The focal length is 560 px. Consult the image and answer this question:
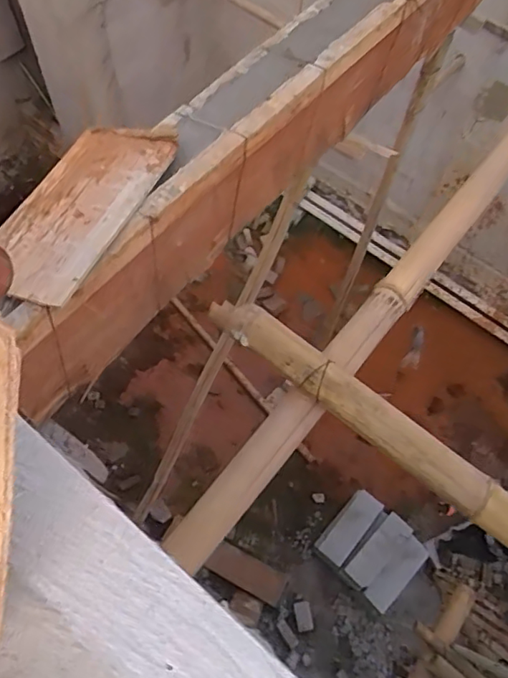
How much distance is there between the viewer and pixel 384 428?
0.948 meters

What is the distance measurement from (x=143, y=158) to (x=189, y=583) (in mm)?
869

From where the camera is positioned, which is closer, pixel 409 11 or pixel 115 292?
pixel 115 292

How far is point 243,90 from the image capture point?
1.335m

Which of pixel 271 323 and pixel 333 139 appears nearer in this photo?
pixel 271 323

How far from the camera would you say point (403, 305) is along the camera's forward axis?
1.105 m

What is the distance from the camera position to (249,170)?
1189 mm

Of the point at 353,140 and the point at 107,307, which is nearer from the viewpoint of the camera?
the point at 107,307

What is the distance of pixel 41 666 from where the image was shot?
0.365m

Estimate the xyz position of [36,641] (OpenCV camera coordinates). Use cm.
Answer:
(-14.2, 19.7, 37.1)

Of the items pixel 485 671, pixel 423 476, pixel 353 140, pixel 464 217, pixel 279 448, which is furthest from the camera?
pixel 485 671

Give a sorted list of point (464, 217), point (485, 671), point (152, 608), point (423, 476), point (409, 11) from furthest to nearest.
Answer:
point (485, 671) > point (409, 11) > point (464, 217) > point (423, 476) > point (152, 608)

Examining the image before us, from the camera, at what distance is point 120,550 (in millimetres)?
397

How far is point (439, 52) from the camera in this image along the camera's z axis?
1.983 metres

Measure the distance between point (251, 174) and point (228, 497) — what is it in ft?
2.186

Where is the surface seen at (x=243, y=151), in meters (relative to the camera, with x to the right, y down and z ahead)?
(-0.020, -0.376, 1.114)

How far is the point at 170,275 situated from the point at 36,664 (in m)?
0.992

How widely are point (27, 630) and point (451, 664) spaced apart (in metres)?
2.475

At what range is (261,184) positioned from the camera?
1232mm

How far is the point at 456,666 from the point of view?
2.348 meters

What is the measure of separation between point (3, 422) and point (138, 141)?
37.05 inches

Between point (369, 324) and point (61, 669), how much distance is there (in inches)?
32.99

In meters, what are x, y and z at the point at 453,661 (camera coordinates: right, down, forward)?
(0.812, 1.309, 2.354)
